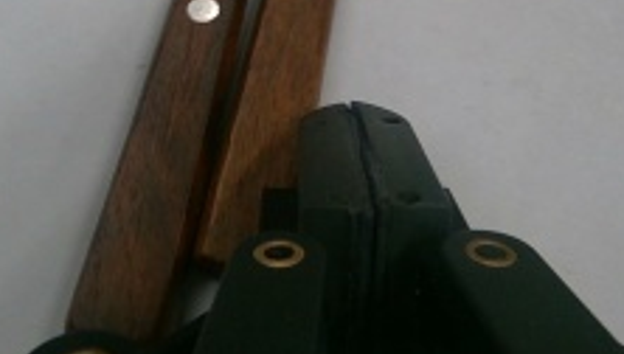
Tell me how far into the scene the spot at pixel (597,279) sits, measured from the camera. Measure in millimeters. Return JSON.
=> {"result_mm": 115}
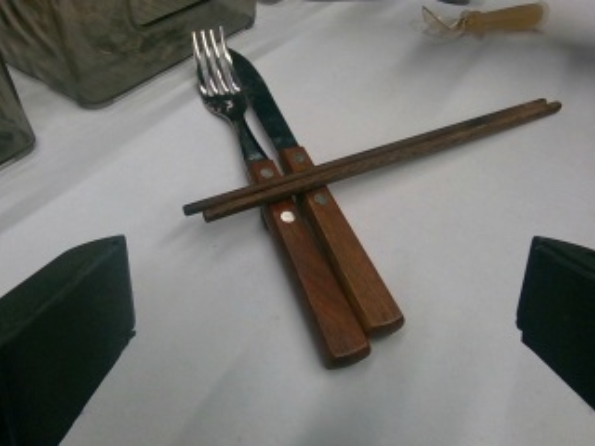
Tell me how far into the scene the spot at pixel (564,39) sits, measured from the camera. Measure in millimeters. Return JSON.
=> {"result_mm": 352}
